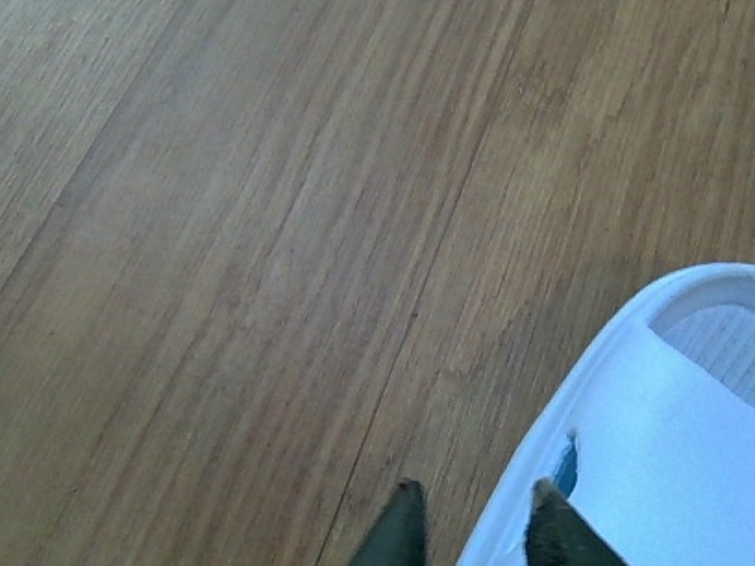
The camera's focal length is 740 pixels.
Q1. How big is the sideways gap from the hand to the point located at (735, 485), and which way? Reply in plain English.
A1. 2.4 inches to the right to line up with the point located at (735, 485).

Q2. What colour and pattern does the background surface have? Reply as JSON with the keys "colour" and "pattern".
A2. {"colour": "brown", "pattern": "wood grain"}

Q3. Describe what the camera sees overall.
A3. The view looks down at a brown surface with visible grain and thin dark seams. A pale, rounded object with a raised rim enters from the lower right, with a smooth, light bluish-white area and a small dark blue patch inside its edge. Two blurry dark gripper tips show at the bottom.

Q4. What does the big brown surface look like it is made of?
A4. Wood, or a wood-look material

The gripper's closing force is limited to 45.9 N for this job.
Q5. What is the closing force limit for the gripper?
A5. 45.9 N

